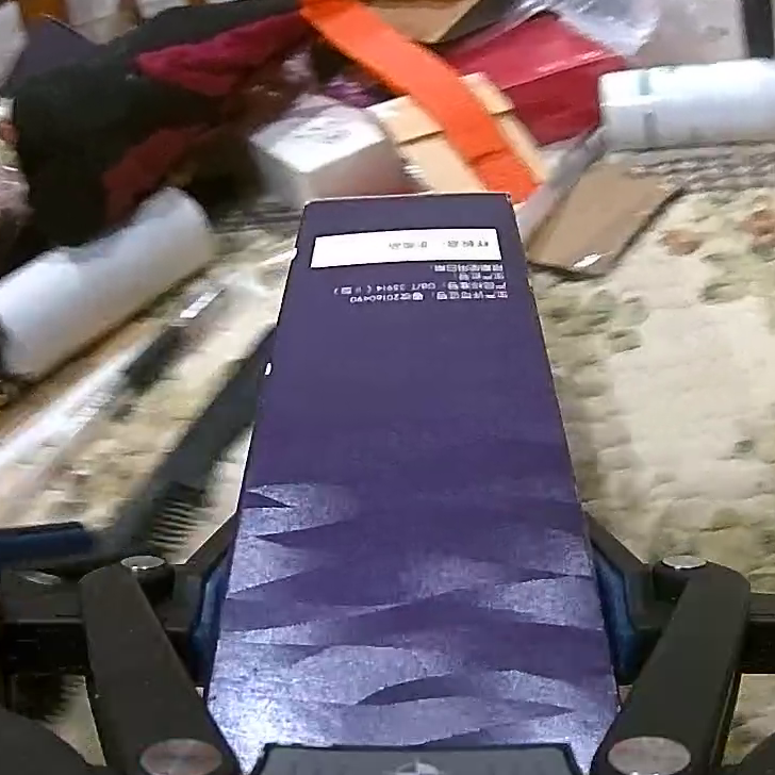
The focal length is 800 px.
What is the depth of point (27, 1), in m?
1.344
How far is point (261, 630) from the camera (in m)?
0.095
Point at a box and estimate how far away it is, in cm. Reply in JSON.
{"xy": [413, 595], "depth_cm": 10.0}
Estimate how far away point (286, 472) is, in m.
0.119
